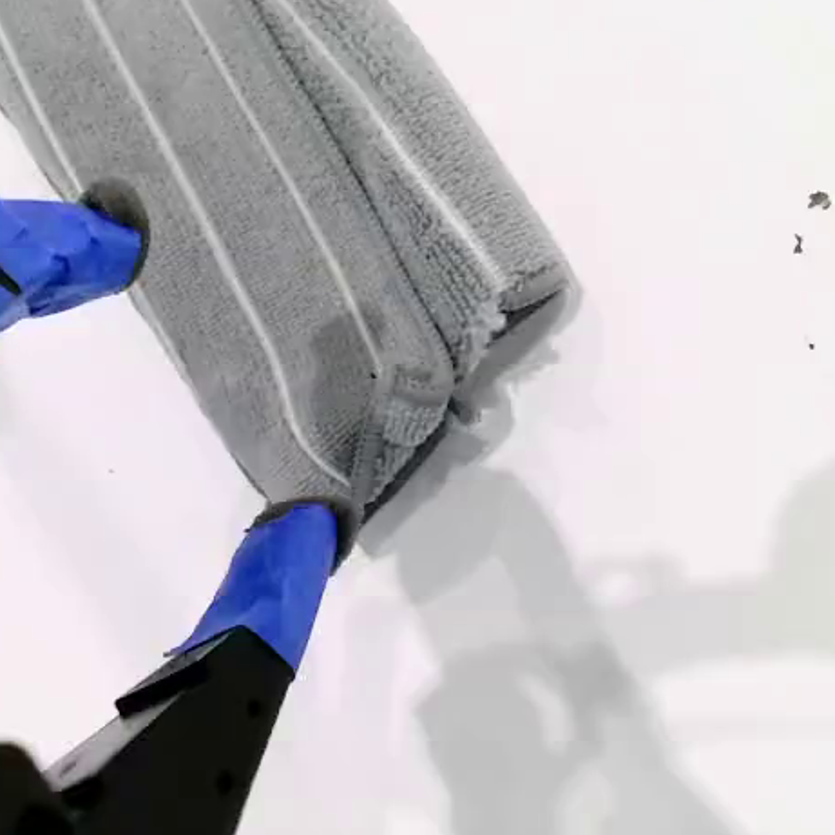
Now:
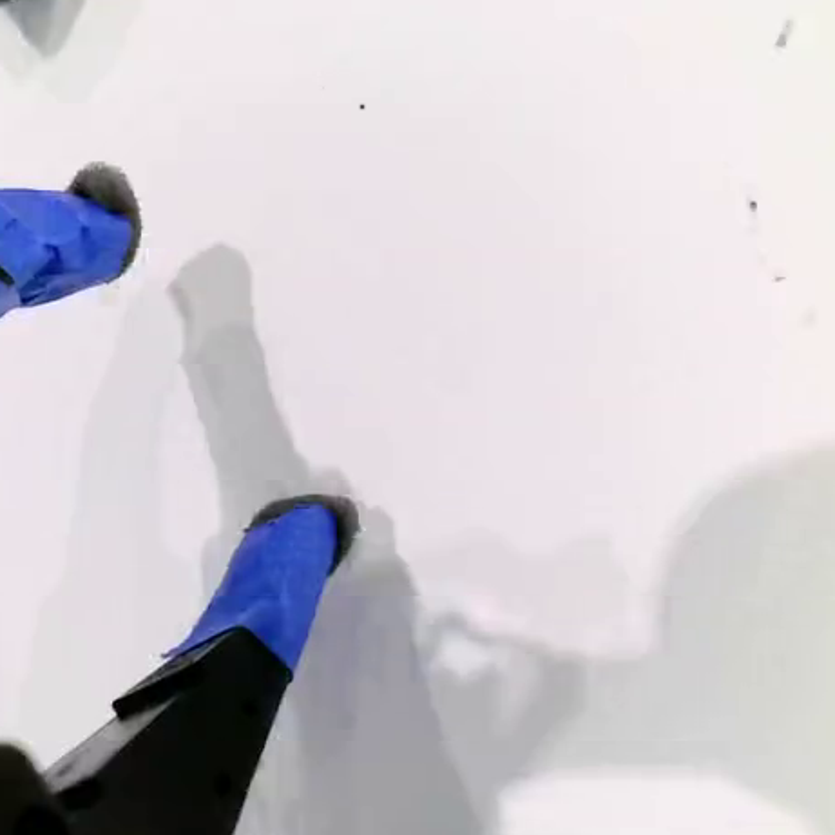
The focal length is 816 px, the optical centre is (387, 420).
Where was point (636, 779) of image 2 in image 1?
out of view
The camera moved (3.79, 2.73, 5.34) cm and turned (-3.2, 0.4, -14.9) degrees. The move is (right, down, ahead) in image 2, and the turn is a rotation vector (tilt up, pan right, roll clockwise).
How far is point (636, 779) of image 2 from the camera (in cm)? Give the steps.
Match in image 1: out of view, so can't triangulate
Estimated depth ≈ 13.6 cm
